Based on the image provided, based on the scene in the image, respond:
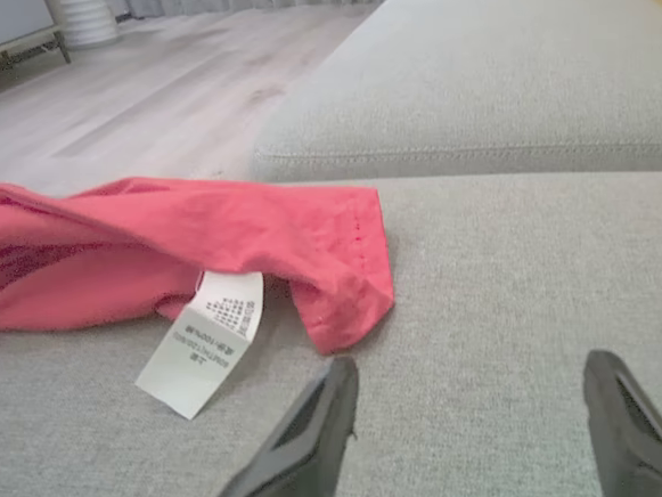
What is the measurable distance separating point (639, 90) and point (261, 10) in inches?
138.21

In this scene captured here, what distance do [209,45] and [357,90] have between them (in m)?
2.520

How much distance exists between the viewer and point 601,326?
0.200m

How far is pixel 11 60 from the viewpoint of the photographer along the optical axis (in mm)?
3153

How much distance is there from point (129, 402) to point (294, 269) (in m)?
0.075

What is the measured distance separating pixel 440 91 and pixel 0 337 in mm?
444

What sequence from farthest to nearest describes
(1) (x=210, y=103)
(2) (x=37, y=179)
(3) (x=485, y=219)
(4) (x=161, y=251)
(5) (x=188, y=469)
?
(1) (x=210, y=103), (2) (x=37, y=179), (3) (x=485, y=219), (4) (x=161, y=251), (5) (x=188, y=469)

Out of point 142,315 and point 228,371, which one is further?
point 142,315

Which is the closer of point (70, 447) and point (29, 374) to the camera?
point (70, 447)

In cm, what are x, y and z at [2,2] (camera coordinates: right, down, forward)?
(-128.3, -96.8, 268.5)

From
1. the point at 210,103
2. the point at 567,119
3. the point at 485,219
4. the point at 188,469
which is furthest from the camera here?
the point at 210,103

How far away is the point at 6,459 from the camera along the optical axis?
0.674 feet

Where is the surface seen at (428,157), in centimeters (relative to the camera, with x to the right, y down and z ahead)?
(9.0, -8.3, 52.4)

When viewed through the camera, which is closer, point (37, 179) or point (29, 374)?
point (29, 374)

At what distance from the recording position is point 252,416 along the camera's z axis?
19.6 cm

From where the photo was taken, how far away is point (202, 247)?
23.9cm

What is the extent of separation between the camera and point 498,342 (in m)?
0.203

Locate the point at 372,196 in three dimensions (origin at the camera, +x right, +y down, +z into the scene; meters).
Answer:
(0.021, -0.025, 0.285)

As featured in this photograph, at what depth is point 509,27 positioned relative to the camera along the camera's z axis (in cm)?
74.2

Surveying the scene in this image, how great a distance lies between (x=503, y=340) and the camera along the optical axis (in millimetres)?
203

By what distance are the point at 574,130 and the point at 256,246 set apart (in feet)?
1.217

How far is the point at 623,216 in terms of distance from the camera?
275 millimetres

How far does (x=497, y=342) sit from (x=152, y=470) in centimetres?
12.4
